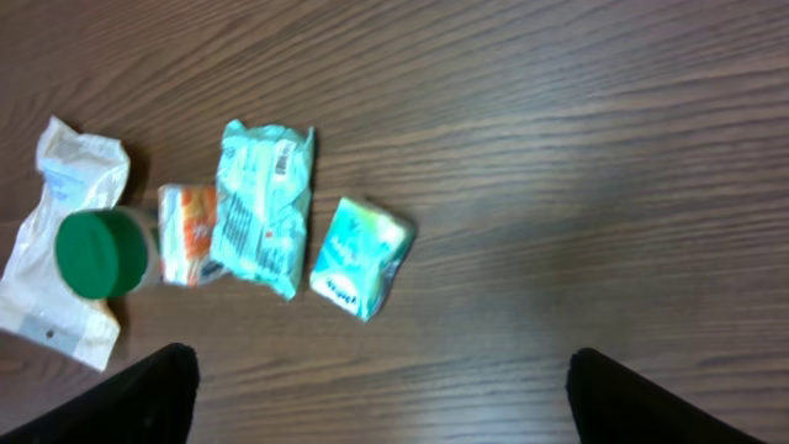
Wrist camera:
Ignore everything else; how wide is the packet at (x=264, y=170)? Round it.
I'd estimate 3 inches.

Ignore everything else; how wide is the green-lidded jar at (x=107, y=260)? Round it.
I'd estimate 3 inches.

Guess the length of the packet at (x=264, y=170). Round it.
Looks like 5 inches.

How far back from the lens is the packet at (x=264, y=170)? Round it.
I'd estimate 12 inches.

